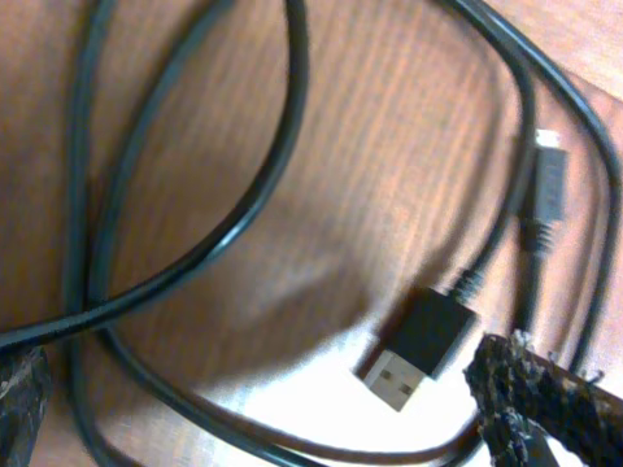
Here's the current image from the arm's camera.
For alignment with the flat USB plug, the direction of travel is right.
